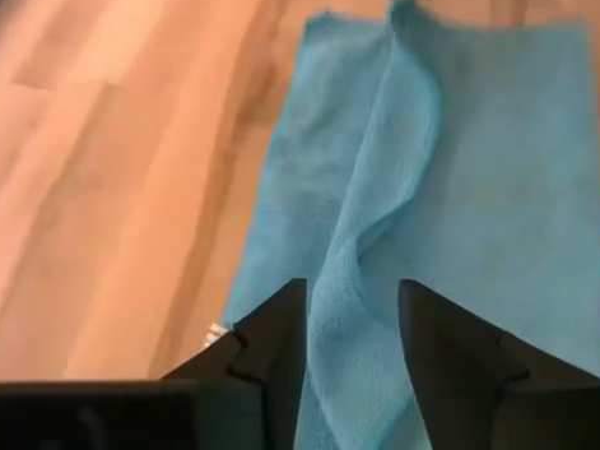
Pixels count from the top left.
Would the gripper have to move left or right to meet the raised wrinkle at x=378, y=182? Reply in plain English.
Right, that's it.
tcp to the raised wrinkle at x=378, y=182 along the approach axis, how far
In centimetres, please. Reply in plain English.
Estimated 14.5 cm.
